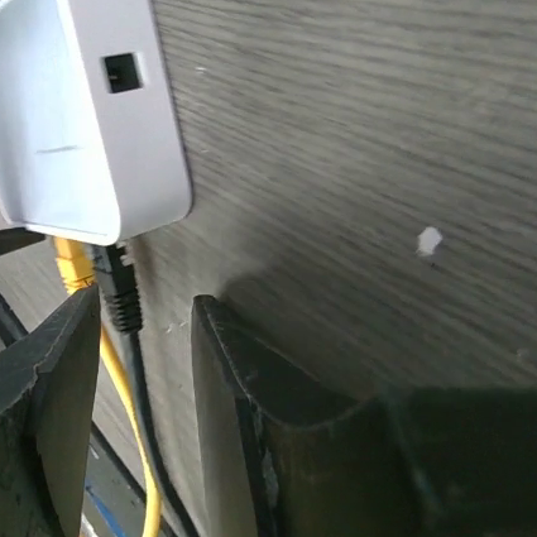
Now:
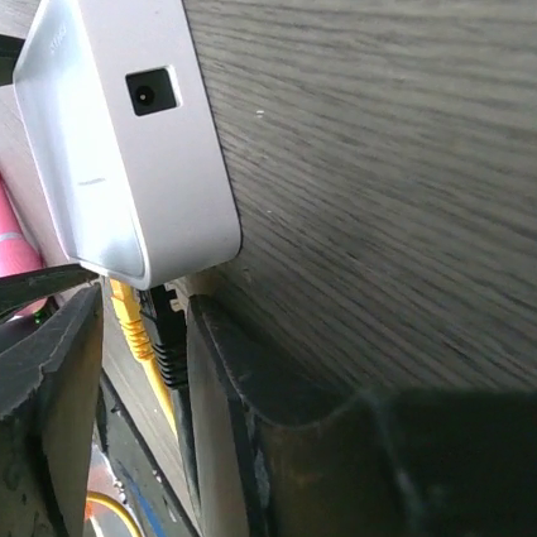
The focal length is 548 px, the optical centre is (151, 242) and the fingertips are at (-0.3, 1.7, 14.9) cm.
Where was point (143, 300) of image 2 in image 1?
[97, 257]
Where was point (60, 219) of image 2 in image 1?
[4, 185]
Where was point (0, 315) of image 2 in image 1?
out of view
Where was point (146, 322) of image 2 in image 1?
[101, 277]
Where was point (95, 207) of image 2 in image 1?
[57, 174]
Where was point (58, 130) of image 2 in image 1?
[15, 100]
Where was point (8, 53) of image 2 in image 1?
out of view
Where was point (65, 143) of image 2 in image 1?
[22, 112]
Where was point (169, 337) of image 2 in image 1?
[123, 288]
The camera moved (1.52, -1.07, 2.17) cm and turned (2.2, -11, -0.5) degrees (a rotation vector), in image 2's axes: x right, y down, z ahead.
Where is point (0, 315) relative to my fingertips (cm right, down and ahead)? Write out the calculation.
In image 1: out of view, so can't triangulate
Estimated depth ≈ 16.6 cm
Right of the camera = (x − centre x) × depth ÷ focal length = (0 − 151) × 16.6 ÷ 548 = -4.6 cm
Down from the camera = (y − centre y) × depth ÷ focal length = (315 − 242) × 16.6 ÷ 548 = 2.2 cm
From the fingertips = (right, down, depth) − fingertips = (-4.6, 2.2, 16.6) − (-0.3, 1.7, 14.9) = (-4.3, 0.5, 1.7) cm
If I closed now, would that point be between the fingertips? maybe
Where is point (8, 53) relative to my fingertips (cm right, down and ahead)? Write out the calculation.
In image 1: out of view, so can't triangulate
Estimated depth ≈ 17.9 cm
Right of the camera = (x − centre x) × depth ÷ focal length = (8 − 151) × 17.9 ÷ 548 = -4.7 cm
Down from the camera = (y − centre y) × depth ÷ focal length = (53 − 242) × 17.9 ÷ 548 = -6.2 cm
From the fingertips = (right, down, depth) − fingertips = (-4.7, -6.2, 17.9) − (-0.3, 1.7, 14.9) = (-4.4, -7.9, 3.0) cm
If I closed now, would that point be between the fingertips? no
